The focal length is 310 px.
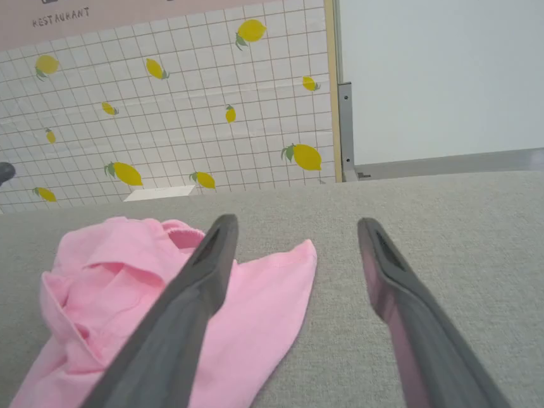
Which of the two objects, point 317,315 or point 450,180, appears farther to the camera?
point 450,180

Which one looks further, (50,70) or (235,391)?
(50,70)

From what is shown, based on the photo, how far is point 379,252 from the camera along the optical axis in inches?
3.59

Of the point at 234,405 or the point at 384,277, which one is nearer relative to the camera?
the point at 384,277

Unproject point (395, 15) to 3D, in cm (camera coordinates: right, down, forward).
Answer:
(35.2, -53.7, 85.3)

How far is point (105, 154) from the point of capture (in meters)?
1.006

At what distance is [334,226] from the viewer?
1.112 ft

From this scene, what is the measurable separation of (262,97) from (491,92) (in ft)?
2.340

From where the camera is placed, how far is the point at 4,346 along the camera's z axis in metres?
0.266

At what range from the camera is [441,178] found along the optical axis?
413 millimetres

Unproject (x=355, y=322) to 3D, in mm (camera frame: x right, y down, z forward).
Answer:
(62, 88, 231)

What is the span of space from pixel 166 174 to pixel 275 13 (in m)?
0.574

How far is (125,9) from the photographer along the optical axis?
78.0cm

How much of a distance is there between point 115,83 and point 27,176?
50.8 cm

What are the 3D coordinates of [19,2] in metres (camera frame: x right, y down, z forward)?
(-0.654, -0.522, 0.797)

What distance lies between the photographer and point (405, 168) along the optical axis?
1.088 m

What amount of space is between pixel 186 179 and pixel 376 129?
65.0 centimetres

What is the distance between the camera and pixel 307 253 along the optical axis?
29.0 centimetres

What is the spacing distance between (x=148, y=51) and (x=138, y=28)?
5.9cm

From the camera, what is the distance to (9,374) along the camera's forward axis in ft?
0.795

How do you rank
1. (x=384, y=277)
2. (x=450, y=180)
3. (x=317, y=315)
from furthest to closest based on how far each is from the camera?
(x=450, y=180) → (x=317, y=315) → (x=384, y=277)

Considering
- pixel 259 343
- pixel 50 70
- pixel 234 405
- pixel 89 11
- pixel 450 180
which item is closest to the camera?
pixel 234 405

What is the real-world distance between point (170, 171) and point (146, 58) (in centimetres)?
33.5
